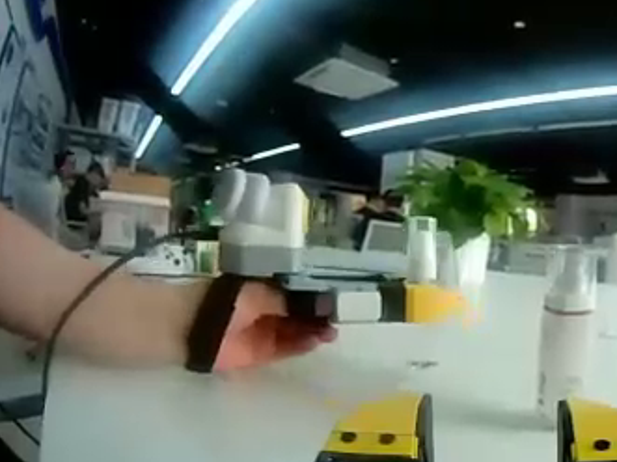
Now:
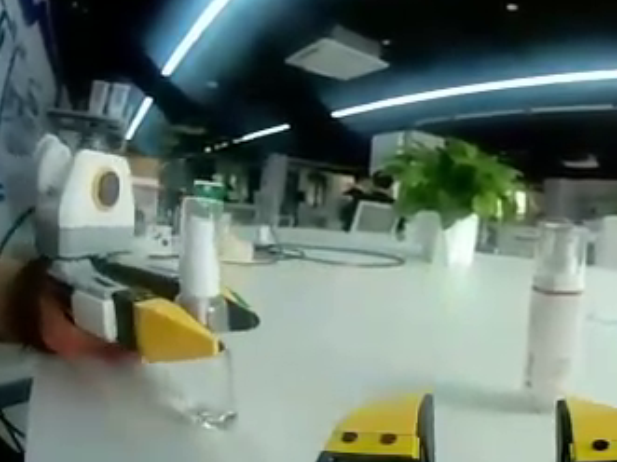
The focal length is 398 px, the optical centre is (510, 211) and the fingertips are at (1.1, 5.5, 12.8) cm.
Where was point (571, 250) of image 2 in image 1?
[581, 270]
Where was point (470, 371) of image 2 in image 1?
[480, 389]
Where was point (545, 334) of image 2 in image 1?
[556, 353]
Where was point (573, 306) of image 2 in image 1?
[584, 325]
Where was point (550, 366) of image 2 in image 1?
[561, 384]
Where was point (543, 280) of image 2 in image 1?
[554, 300]
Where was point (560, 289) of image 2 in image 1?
[570, 309]
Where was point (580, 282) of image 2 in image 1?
[591, 301]
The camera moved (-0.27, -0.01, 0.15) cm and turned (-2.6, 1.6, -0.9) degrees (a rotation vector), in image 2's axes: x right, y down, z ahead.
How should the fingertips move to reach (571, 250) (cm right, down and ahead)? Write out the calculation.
Same point in image 1: (581, 270)
Lens distortion: small
Without the rotation = (581, 270) rotated by (2.6, -1.6, 0.9) degrees = (568, 252)
Shift in x = 568 - 571 = -3 px, too small to triangulate
Depth by eye ≈ 24.3 cm
Right of the camera = (x - centre x) · depth / focal length = (571 - 510) · 24.3 / 398 = 3.7 cm
Down from the camera = (y - centre y) · depth / focal length = (250 - 211) · 24.3 / 398 = 2.4 cm
From the fingertips = (right, down, depth) - fingertips = (3.7, 2.4, 24.3) - (1.1, 5.5, 12.8) = (2.6, -3.1, 11.5) cm
Is that point where the fingertips would close? no
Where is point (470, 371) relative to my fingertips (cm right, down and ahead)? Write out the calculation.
Same point in image 1: (480, 389)
Lens distortion: too large to triangulate
Depth by eye ≈ 29.9 cm
Right of the camera ≈ -3.2 cm
Down from the camera ≈ 12.8 cm
From the fingertips = (right, down, depth) - fingertips = (-3.2, 12.8, 29.9) - (1.1, 5.5, 12.8) = (-4.3, 7.3, 17.1) cm
Is that point where the fingertips would close? no
